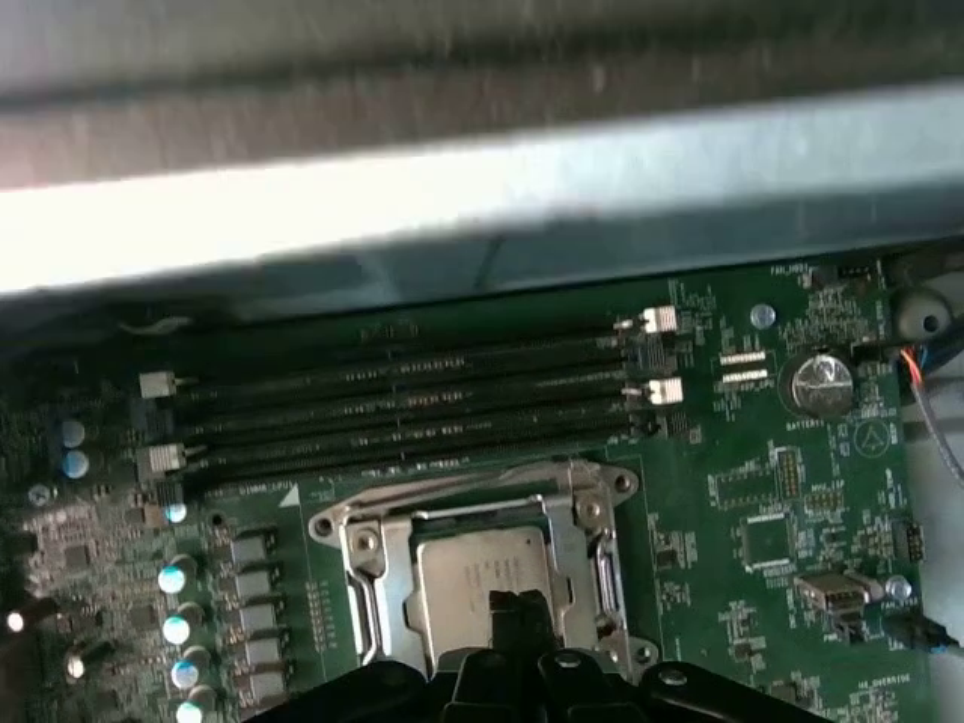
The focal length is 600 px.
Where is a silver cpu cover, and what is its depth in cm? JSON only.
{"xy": [427, 549], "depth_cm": 17.8}
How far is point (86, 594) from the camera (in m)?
0.180
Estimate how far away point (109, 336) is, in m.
0.173
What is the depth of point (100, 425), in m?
0.179
